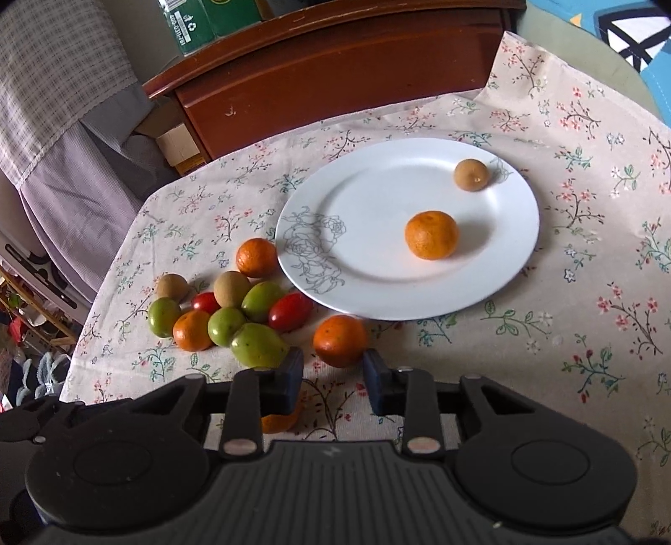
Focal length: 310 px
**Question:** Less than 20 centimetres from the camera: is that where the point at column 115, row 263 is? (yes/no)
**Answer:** no

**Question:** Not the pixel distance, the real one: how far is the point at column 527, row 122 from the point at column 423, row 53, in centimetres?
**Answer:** It comes to 15.0 centimetres.

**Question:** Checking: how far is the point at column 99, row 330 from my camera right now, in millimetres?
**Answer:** Approximately 274 millimetres.

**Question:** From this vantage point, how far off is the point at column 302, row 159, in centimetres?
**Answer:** Maybe 34.6 centimetres.

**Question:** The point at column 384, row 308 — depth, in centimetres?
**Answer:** That's 18.1 centimetres.

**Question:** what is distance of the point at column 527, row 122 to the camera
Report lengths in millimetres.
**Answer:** Depth: 277 millimetres.

